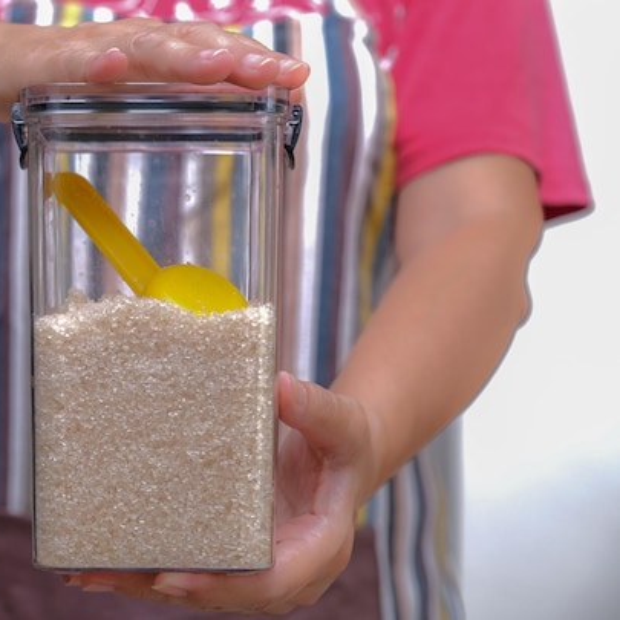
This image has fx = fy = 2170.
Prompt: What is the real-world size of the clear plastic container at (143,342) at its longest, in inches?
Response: 8.9 inches

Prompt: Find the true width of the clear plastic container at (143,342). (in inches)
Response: 4.4 inches

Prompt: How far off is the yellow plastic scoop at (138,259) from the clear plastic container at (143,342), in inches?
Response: 1.8 inches

